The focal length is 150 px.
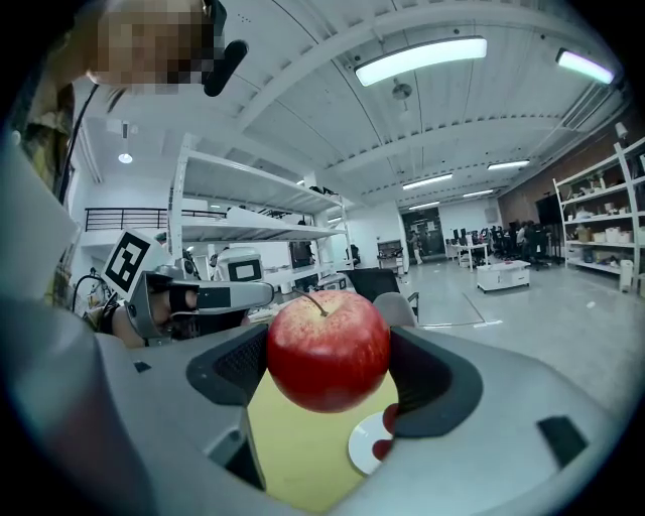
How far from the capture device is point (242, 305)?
13.7cm

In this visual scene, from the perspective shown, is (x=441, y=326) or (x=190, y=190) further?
(x=441, y=326)

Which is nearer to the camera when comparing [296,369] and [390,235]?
[296,369]

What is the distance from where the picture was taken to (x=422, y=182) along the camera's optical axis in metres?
3.072

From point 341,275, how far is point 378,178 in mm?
3067

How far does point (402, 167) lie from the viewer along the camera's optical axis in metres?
3.150

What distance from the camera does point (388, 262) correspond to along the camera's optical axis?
514.8 centimetres

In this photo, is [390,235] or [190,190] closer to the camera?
[190,190]

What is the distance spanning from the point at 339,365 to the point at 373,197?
5455 millimetres

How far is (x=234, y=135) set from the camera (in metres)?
1.395

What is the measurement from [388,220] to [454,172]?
8.441ft

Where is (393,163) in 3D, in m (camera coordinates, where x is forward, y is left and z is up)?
(2.972, -1.558, 2.038)

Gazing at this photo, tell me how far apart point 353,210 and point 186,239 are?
5.272 m

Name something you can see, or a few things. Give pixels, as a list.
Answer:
- small white plate [362,443]
- apple [328,347]

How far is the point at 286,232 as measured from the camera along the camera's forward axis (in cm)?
148.8

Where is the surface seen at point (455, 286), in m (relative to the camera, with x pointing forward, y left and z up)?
(2.643, -2.807, -0.712)

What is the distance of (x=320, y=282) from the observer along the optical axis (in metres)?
2.164

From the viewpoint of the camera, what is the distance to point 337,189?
353.4cm
